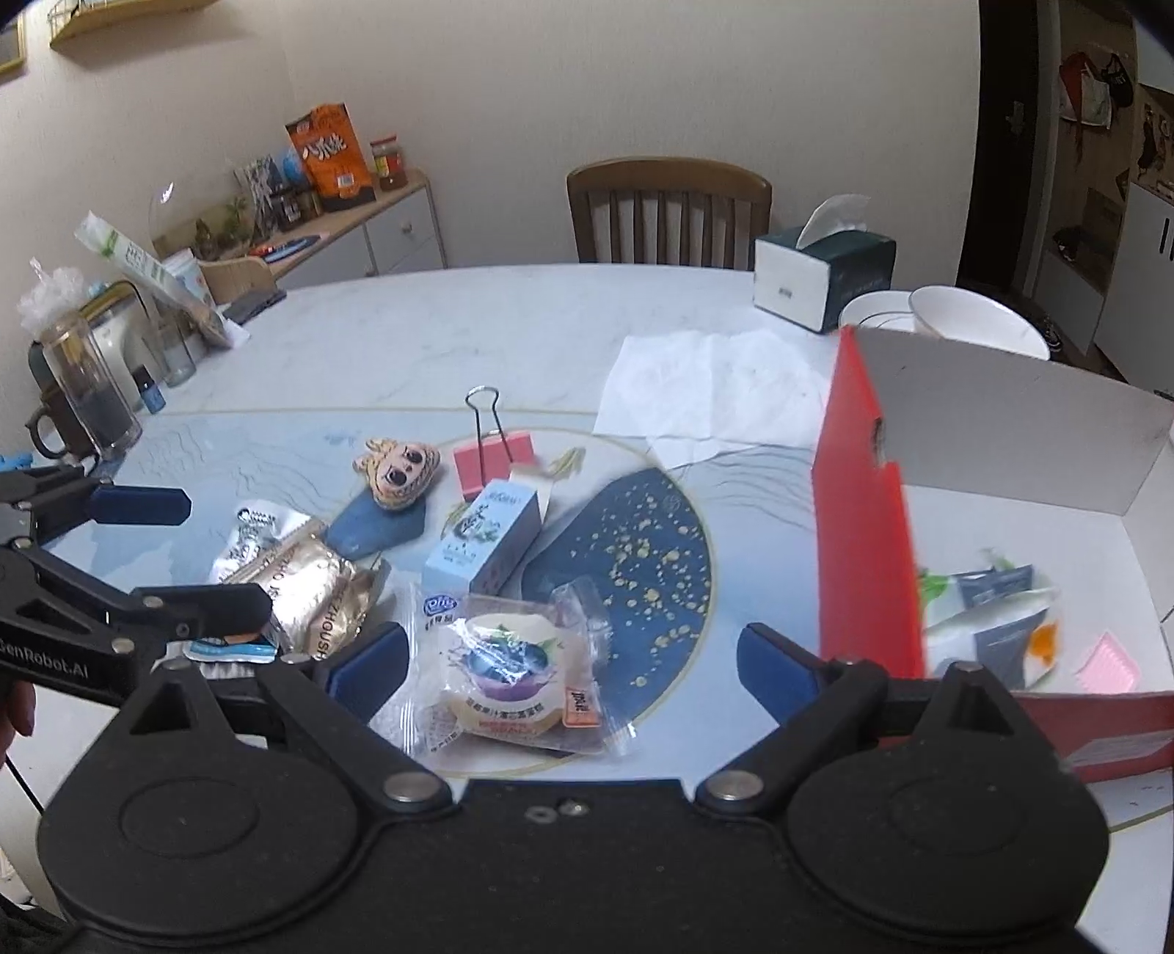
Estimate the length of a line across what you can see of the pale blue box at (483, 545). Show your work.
True size: about 4.0 cm
Edge pixels: (455, 524), (514, 567)
Apparent size = sqrt((514 - 455)^2 + (567 - 524)^2) = 73 px
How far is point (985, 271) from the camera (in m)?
2.178
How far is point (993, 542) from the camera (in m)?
0.272
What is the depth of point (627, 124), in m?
0.988
